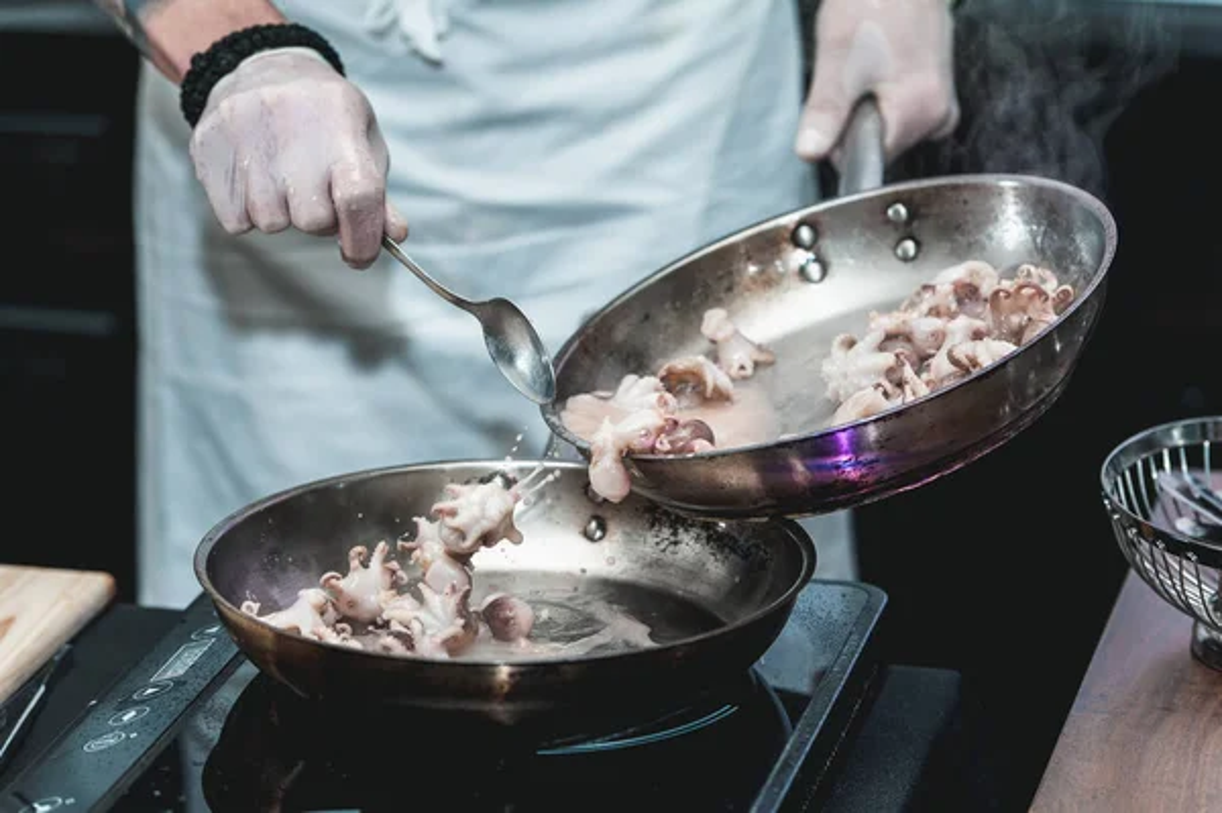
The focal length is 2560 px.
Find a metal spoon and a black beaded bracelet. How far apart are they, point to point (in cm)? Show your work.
Metal spoon: pixel (500, 335), depth ~ 120.7 cm
Black beaded bracelet: pixel (239, 51), depth ~ 128.0 cm
Offset across the image ~ 19.6 cm
Depth offset = 128.0 - 120.7 = 7.3 cm
Straight-line distance = sqrt(offset across the image**2 + depth offset**2) = sqrt(19.6**2 + 7.3**2) = 20.9 cm
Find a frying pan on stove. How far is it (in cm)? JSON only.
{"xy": [550, 571], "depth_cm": 119.1}
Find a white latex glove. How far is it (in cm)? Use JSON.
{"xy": [296, 153], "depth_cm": 120.8}
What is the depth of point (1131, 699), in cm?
109.9
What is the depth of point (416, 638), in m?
1.084
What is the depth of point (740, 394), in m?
1.211
